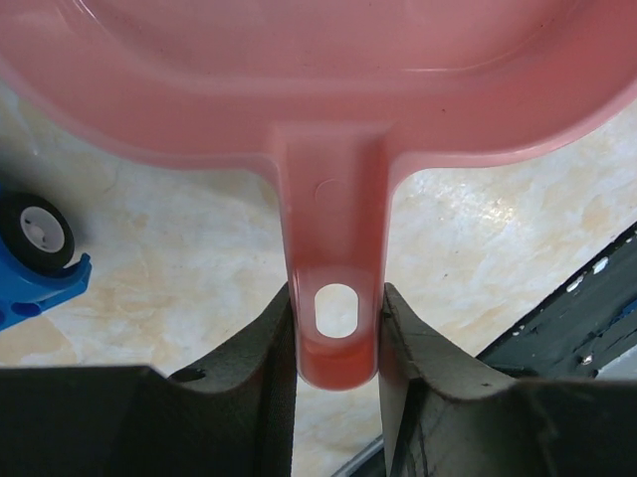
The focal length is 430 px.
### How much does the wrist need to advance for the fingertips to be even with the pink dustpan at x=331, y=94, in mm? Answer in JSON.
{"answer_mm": 22}

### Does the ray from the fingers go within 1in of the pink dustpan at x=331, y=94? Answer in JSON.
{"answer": false}

